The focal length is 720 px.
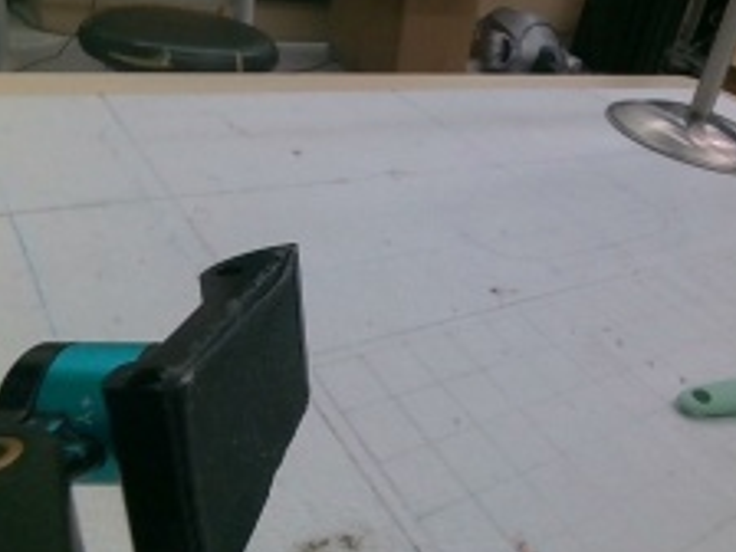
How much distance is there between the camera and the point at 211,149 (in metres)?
0.402

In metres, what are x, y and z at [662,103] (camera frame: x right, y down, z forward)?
(0.261, -0.154, 0.598)

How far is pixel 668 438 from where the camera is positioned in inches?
9.82

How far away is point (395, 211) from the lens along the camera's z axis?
0.371m

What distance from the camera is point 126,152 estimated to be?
384 millimetres

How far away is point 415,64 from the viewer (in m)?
2.350

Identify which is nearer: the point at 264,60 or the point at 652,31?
the point at 264,60

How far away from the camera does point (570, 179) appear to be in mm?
442

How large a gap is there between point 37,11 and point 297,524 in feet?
7.103

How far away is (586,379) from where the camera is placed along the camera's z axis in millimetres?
273

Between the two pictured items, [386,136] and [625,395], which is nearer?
[625,395]

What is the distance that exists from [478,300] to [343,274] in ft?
0.195

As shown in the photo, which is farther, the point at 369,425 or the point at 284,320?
the point at 369,425

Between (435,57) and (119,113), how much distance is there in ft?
6.796

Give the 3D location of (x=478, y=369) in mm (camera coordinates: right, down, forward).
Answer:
(43, 36, 271)

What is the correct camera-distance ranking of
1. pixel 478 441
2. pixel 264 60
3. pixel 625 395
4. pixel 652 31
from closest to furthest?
pixel 478 441
pixel 625 395
pixel 264 60
pixel 652 31

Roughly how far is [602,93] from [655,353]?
0.397 m

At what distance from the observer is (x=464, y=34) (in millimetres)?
2358

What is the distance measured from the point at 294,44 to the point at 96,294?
2589mm

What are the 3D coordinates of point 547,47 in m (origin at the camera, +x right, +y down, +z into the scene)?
(0.659, -0.841, 2.532)

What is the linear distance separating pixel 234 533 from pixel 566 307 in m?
0.257

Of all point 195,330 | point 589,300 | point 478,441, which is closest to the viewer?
point 195,330

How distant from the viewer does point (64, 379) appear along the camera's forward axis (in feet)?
0.270
